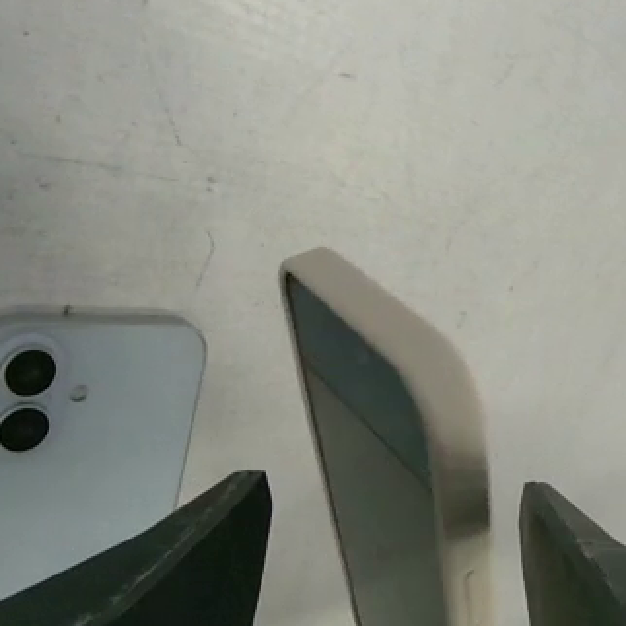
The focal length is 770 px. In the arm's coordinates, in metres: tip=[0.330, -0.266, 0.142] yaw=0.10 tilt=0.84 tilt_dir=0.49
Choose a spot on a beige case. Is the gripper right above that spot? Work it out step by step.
Beige case: at (440, 383)
Where the gripper would land: (97, 291)
Offset right in the image ≈ 0.009 m
Offset up in the image ≈ 0.023 m, ignoring height (the point only appears below the landing spot because of the viewpoint)
Image right, in the arm's axes = (cos(yaw), sin(yaw)) = (cos(0.10), sin(0.10)) = (0.995, 0.100)
Image up, in the arm's axes = (-sin(yaw), cos(yaw)) = (-0.100, 0.995)
Move = offset right × image right + offset up × image up = 0.009 × (0.995, 0.100) + 0.023 × (-0.100, 0.995) = (0.007, 0.024) m
Goal = tip + move = (0.330, -0.266) + (0.007, 0.024) = (0.337, -0.242) m
Length of the move = √(0.007² + 0.024²) = 0.025 m
Lined up (within 0.02 m)? 0.025 ≥ 0.02, so no
